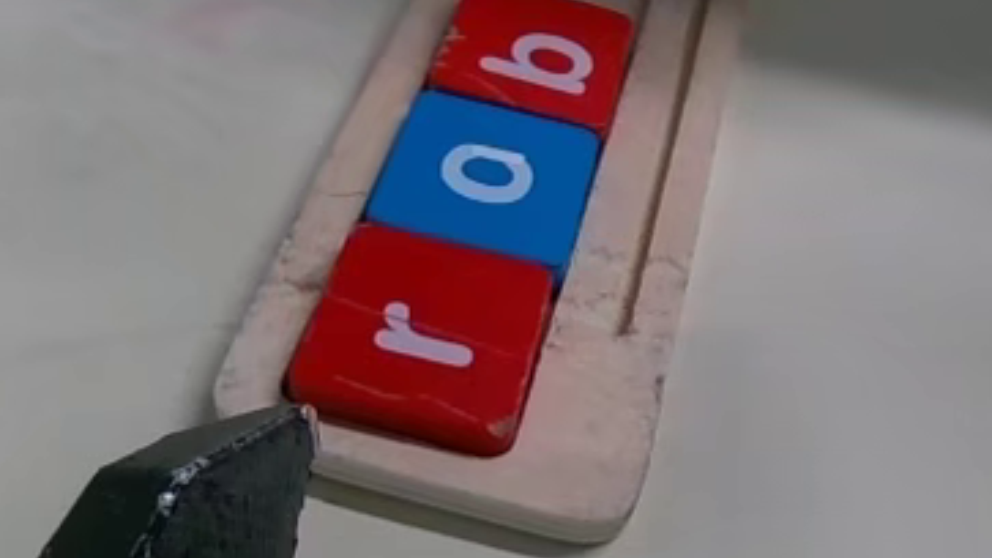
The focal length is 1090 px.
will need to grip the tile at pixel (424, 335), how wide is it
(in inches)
about 1.3 inches
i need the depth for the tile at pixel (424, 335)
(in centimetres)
about 15.6 centimetres
